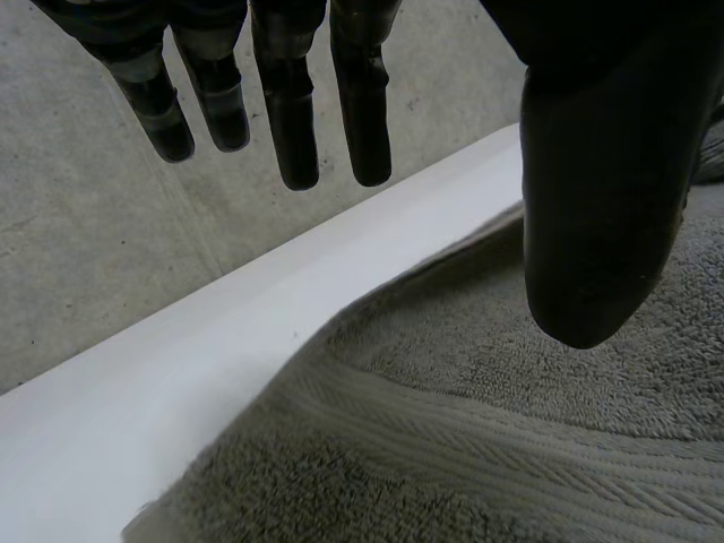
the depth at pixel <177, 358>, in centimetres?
37.1 cm
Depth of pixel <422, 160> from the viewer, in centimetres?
75.8 cm
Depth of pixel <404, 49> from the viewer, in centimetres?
72.3 cm
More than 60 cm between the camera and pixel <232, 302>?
No
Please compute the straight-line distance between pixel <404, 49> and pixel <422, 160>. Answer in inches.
7.1 in
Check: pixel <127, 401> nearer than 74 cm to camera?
Yes
